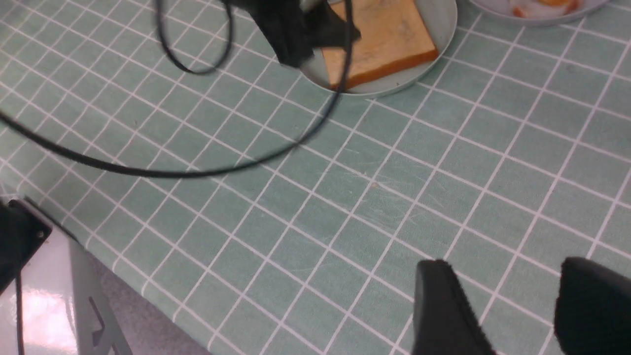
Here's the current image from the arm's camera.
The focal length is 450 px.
foreground pick, the spot at (23, 168) vs the spot at (391, 255)	the spot at (391, 255)
the spot at (480, 39) distance from viewpoint	47.9cm
depth at the spot at (467, 67)	46.9cm
distance the spot at (105, 159) to the spot at (200, 39)	19.5cm
more remote of the spot at (200, 39) and the spot at (236, 281)	the spot at (200, 39)
